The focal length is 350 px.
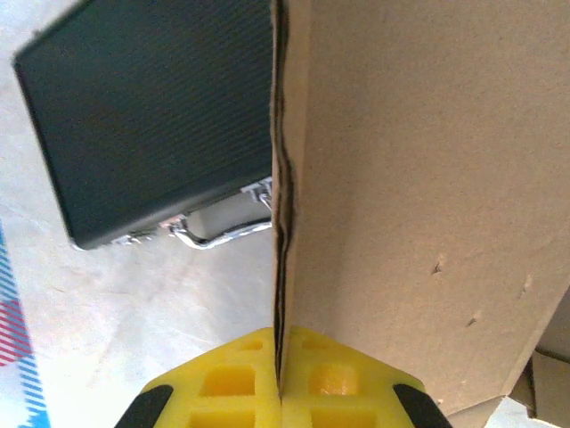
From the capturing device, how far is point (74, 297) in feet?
1.413

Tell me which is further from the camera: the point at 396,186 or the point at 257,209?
the point at 257,209

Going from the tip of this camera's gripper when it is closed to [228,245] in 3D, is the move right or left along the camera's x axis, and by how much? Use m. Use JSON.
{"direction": "left", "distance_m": 0.051}

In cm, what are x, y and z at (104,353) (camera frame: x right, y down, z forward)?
(-21.2, 16.7, 42.0)

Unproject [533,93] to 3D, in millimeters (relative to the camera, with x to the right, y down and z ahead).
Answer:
(85, -41, 116)

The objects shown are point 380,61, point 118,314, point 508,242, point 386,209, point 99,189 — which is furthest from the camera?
point 118,314

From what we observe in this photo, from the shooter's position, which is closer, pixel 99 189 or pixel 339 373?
pixel 339 373

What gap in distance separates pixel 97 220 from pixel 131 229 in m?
0.035

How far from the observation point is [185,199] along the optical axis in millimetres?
280

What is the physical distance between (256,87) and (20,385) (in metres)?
0.557

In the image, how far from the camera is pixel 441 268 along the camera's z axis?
139 millimetres

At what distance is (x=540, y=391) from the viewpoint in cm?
20.9

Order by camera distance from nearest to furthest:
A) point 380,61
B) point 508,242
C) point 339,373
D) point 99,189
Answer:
1. point 339,373
2. point 380,61
3. point 508,242
4. point 99,189

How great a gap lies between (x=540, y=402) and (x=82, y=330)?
0.460 meters

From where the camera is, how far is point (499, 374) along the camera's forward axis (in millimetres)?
204

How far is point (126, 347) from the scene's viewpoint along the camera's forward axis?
0.405 m

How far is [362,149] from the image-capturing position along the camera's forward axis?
103 mm

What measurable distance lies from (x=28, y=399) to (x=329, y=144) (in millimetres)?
627

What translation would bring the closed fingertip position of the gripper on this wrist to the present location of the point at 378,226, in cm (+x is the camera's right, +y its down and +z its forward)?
(3.2, -3.1, 2.5)

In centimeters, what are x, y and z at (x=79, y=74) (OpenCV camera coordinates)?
(-17.6, -12.4, 30.5)

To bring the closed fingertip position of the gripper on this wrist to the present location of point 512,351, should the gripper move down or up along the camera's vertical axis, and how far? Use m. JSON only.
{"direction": "down", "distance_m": 0.042}

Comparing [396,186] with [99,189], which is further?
[99,189]

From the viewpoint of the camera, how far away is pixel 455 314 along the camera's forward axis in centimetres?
15.8

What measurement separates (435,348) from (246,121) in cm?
18.3

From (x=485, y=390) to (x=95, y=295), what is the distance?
1.321 feet

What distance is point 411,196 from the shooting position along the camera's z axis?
117 mm

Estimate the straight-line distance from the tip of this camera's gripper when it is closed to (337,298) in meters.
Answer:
0.038
